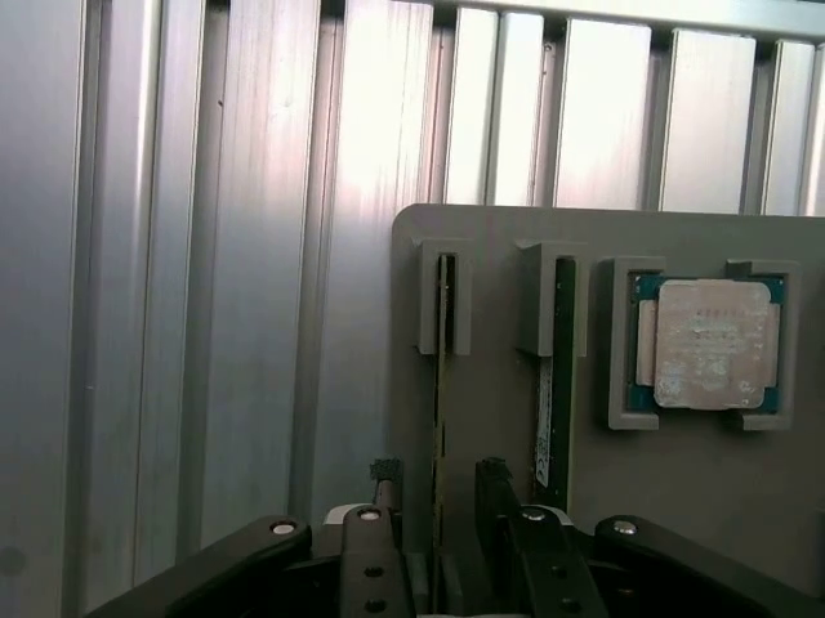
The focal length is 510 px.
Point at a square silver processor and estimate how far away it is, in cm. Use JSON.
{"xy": [712, 341], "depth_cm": 16.7}
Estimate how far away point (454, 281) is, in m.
0.155
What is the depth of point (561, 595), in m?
0.078
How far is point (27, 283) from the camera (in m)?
0.177
